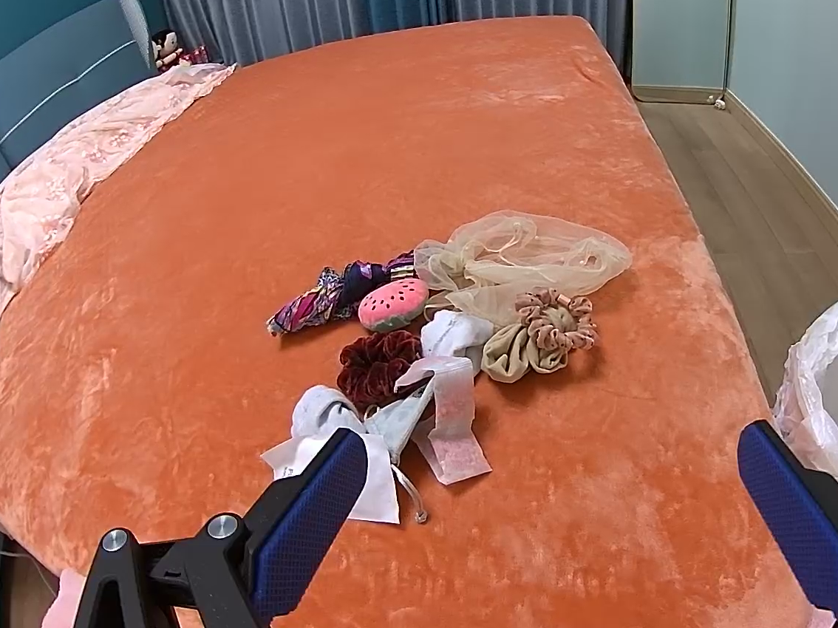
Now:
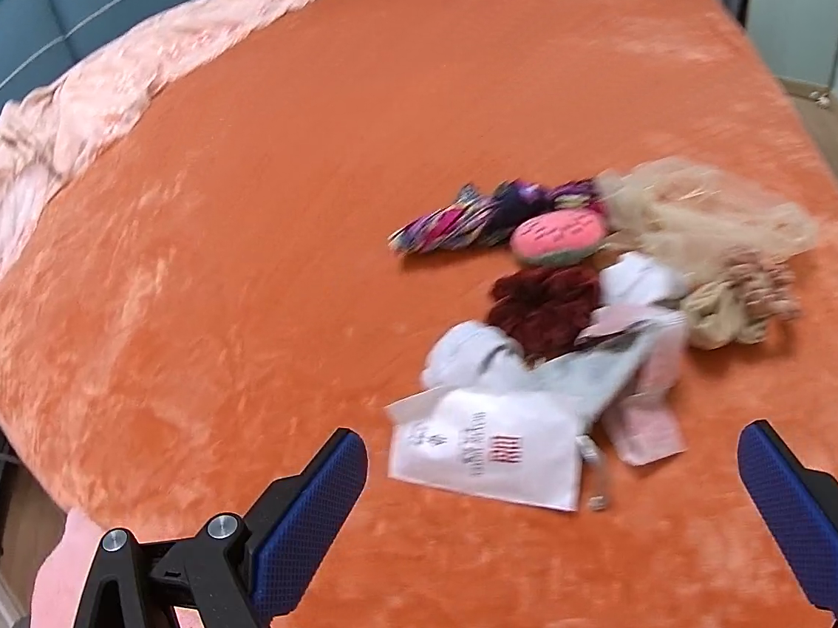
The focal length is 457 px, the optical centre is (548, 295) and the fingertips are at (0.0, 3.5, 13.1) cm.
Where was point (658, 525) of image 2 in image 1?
[470, 532]
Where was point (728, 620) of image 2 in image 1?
[538, 609]
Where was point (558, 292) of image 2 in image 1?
[386, 352]
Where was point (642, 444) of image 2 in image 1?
[446, 468]
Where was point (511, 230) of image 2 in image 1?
[357, 303]
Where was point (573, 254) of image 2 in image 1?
[401, 318]
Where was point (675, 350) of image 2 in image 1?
[460, 390]
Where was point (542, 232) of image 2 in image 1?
[375, 303]
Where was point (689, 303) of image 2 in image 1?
[487, 346]
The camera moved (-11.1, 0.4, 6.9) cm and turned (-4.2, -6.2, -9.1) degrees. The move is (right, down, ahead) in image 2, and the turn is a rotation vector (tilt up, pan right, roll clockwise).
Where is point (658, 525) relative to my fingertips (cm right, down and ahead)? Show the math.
Same point in image 1: (470, 532)
Lens distortion: too large to triangulate
Depth by eye ~ 23.4 cm
Right of the camera ~ 6.3 cm
Down from the camera ~ 13.3 cm
Offset = (right, down, depth) - fingertips = (6.3, 13.3, 23.4) - (0.0, 3.5, 13.1) = (6.3, 9.8, 10.3) cm
Is that point where the fingertips would close? no
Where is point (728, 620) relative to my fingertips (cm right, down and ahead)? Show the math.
Same point in image 1: (538, 609)
Lens distortion: too large to triangulate
Depth by eye ~ 19.3 cm
Right of the camera ~ 10.1 cm
Down from the camera ~ 18.2 cm
Offset = (right, down, depth) - fingertips = (10.1, 18.2, 19.3) - (0.0, 3.5, 13.1) = (10.1, 14.7, 6.2) cm
Is that point where the fingertips would close? no
